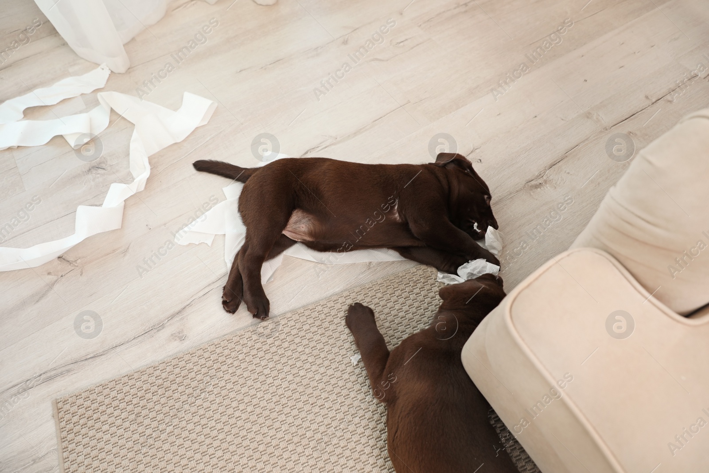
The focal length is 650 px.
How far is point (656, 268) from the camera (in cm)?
82.7
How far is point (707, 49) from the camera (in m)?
1.580
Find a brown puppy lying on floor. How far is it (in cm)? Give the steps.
Location: (355, 215)
Edges: (244, 223), (489, 204)
Size in pixels = sqrt((489 - 244)^2 + (223 - 204)^2) = 246 px
Real size: about 43.0 cm
Distance = focal length * real size / size in pixels = 650 * 43.0 / 246 = 113.6 cm
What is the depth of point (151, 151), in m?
1.272
